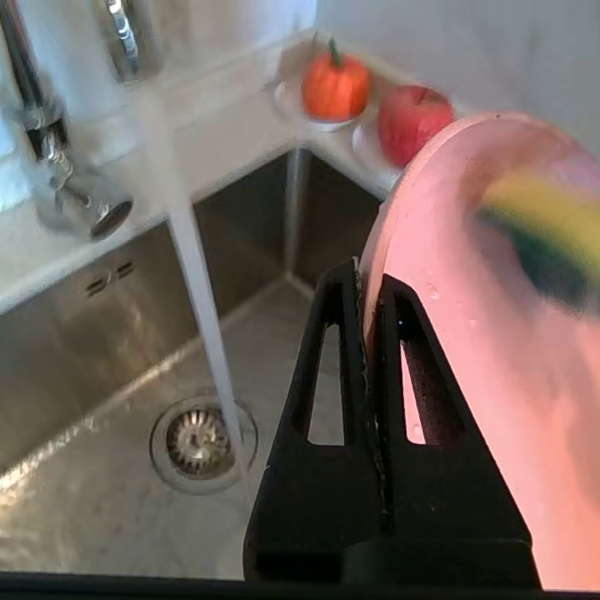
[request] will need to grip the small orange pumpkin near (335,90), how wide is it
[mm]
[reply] approx. 72 mm
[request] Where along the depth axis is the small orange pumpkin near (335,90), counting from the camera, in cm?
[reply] approx. 58.5 cm
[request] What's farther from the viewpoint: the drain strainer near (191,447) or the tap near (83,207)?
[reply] the drain strainer
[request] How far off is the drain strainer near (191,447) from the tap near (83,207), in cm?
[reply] approx. 32.6 cm
